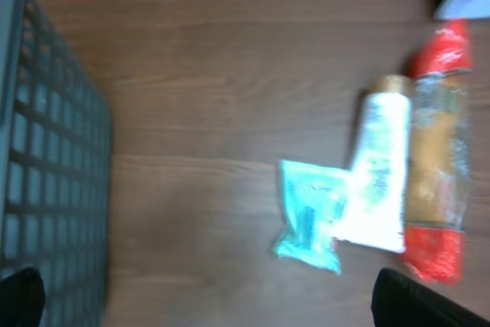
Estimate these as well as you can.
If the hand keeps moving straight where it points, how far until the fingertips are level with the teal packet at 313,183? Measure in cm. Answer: about 28.5 cm
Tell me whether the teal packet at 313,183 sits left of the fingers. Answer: no
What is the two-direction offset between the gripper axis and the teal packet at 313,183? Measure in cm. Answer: right: 14.2 cm, down: 11.5 cm
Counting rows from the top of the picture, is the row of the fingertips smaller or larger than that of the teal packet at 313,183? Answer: larger
